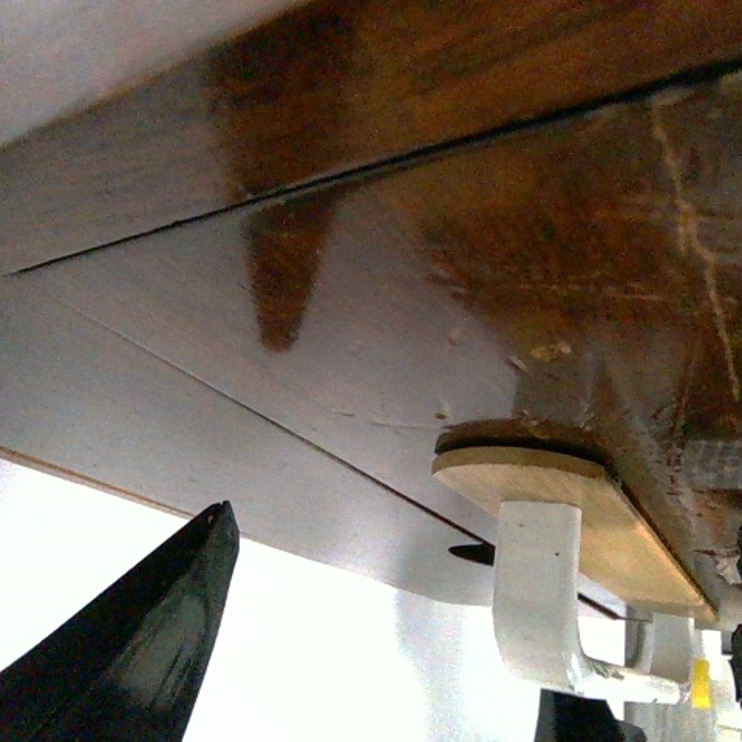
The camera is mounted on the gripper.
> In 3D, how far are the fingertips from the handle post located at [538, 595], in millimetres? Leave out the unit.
19
